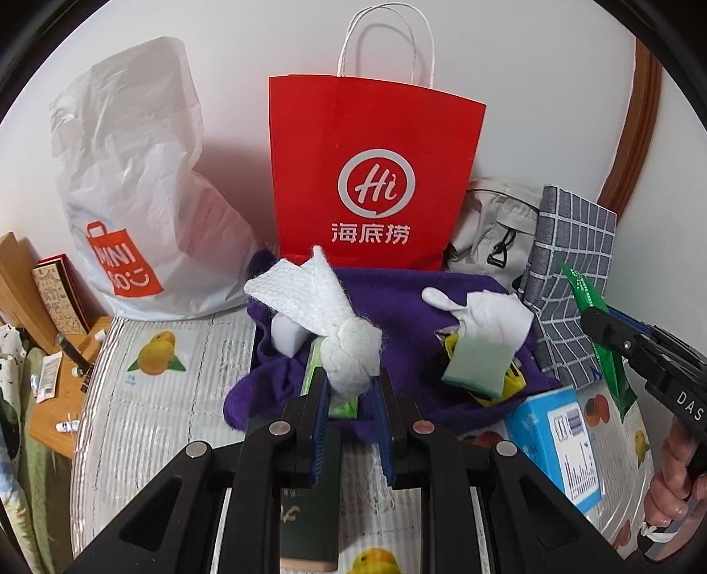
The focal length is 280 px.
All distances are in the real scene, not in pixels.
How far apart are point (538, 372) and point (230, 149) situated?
51.2cm

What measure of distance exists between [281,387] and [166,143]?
0.254 m

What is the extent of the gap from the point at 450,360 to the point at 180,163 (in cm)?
34.1

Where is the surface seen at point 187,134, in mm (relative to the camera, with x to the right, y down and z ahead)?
(-139, -132, 174)

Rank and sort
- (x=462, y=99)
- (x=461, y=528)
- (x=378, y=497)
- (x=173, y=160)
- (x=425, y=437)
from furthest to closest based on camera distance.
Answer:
(x=462, y=99) → (x=378, y=497) → (x=173, y=160) → (x=425, y=437) → (x=461, y=528)

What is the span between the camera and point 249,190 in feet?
1.251

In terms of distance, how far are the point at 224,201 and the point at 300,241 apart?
0.108 meters

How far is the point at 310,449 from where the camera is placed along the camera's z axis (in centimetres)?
6.6

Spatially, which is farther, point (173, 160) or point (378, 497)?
point (378, 497)

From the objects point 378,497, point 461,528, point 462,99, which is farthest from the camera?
point 462,99

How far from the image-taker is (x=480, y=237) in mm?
371

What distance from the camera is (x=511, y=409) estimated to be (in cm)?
24.2

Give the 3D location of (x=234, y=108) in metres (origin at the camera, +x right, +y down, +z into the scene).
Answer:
(-0.161, -0.249, 0.292)

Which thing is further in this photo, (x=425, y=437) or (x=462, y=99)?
(x=462, y=99)

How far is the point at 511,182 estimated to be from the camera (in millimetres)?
323

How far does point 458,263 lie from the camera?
1.360 ft

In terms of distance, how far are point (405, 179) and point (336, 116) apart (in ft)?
0.332

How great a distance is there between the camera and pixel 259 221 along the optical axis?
16.34 inches

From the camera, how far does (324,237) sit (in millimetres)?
331

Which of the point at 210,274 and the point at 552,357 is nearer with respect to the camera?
the point at 210,274

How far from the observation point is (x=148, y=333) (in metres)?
0.287

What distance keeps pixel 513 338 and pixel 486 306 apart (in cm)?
5.0

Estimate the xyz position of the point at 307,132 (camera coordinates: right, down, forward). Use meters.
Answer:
(-0.044, -0.153, 0.237)
